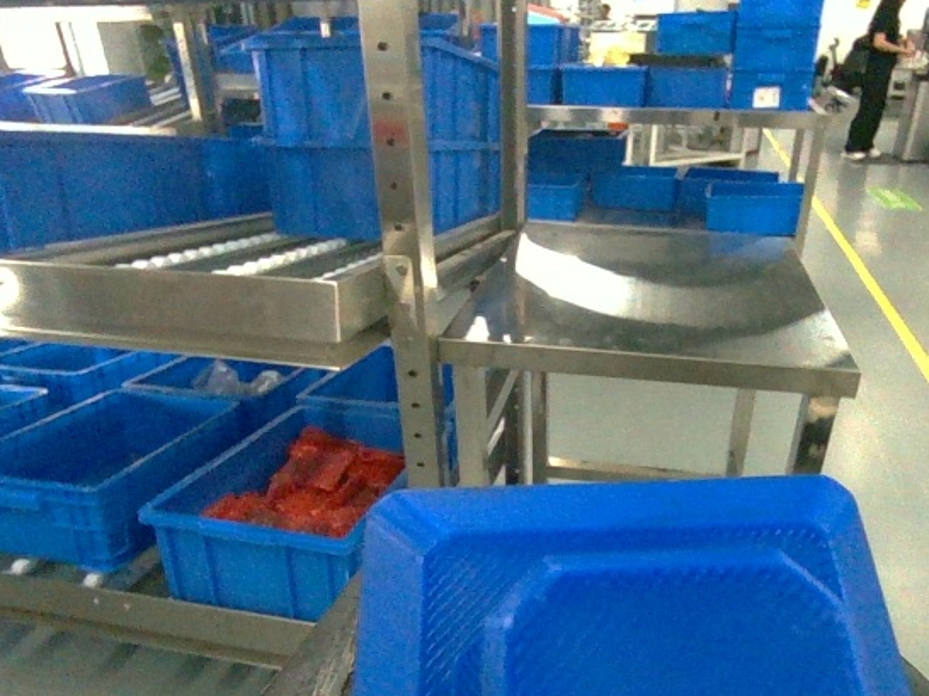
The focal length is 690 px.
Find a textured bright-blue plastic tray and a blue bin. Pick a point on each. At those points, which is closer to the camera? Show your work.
Textured bright-blue plastic tray: at (676, 638), depth ~ 6.4 cm
Blue bin: at (264, 570), depth ~ 103.3 cm
Compare the depths: 6.4 < 103.3
Closer to the camera: textured bright-blue plastic tray
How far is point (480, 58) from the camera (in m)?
1.29
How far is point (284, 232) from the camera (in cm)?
127.5
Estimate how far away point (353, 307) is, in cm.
79.7
